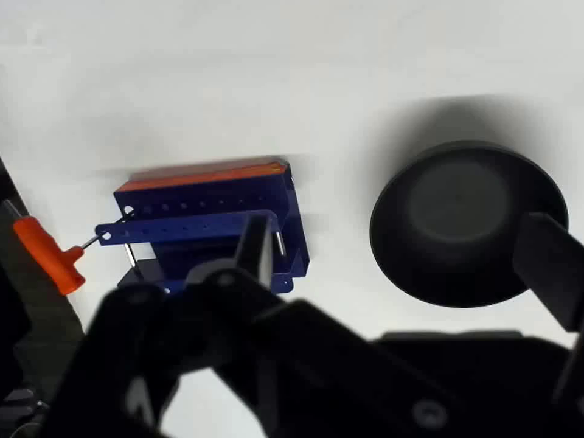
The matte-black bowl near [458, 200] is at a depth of 43.7 cm.
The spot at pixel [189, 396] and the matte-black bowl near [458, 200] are 46.5 cm apart.
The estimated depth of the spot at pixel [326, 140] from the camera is 45.0 cm.
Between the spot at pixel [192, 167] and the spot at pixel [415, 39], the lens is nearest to the spot at pixel [415, 39].
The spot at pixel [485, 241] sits 44.5 cm from the camera.
